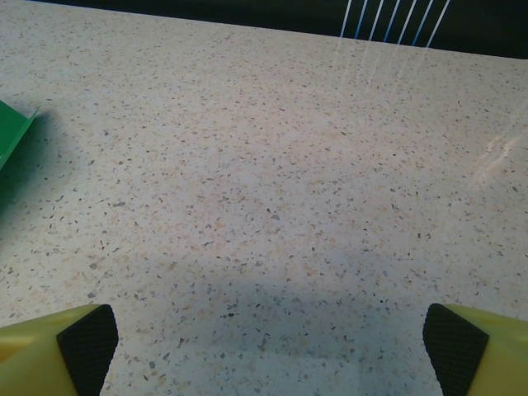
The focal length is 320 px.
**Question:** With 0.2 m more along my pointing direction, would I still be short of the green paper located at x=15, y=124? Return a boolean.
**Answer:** False

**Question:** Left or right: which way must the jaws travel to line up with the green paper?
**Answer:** Left.

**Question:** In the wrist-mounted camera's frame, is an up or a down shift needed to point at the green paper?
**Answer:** Up.

